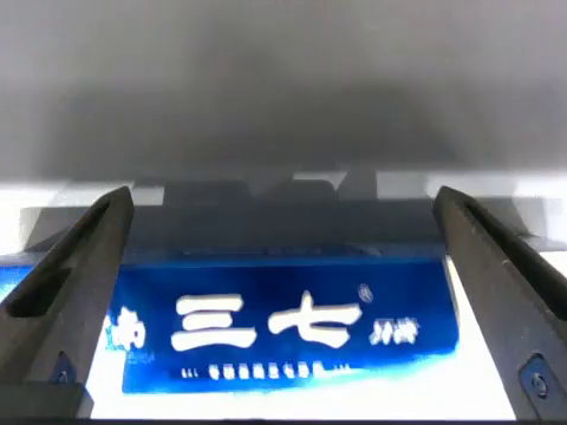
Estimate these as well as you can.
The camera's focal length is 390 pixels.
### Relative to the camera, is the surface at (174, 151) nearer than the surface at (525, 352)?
No.

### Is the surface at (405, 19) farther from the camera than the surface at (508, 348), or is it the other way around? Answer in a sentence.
The surface at (405, 19) lies farther out.

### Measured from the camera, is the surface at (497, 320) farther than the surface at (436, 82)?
No.

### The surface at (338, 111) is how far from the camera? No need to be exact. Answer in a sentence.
The surface at (338, 111) sits about 17 cm away.

